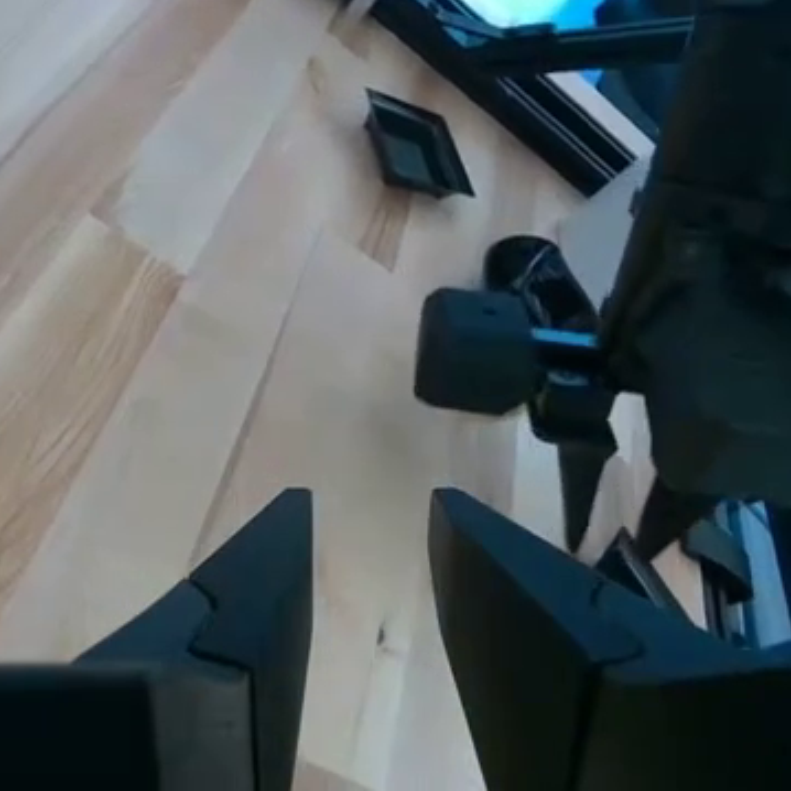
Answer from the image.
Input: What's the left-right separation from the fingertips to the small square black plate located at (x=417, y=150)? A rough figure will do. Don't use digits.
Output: right: fifty millimetres
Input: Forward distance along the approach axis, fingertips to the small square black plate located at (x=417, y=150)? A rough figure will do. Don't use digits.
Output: three hundred forty-two millimetres
